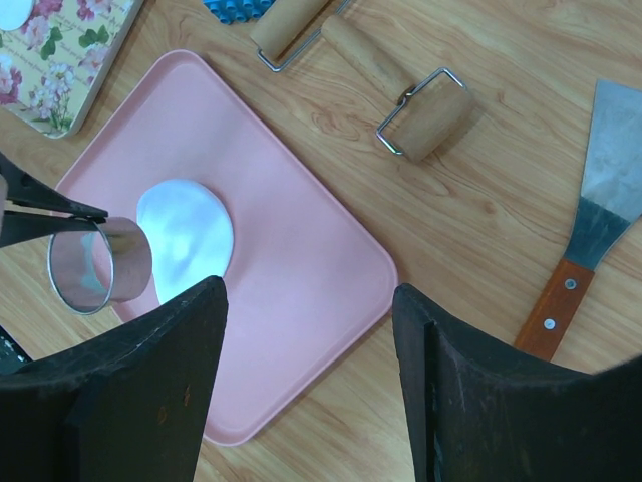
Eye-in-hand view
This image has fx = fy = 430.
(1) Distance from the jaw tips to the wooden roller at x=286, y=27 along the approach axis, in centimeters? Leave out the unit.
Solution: 27.2
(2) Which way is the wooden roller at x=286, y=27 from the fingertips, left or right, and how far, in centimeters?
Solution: left by 2.6
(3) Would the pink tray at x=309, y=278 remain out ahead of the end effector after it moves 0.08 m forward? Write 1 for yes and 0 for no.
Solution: 1
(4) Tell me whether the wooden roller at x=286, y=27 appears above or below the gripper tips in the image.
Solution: above
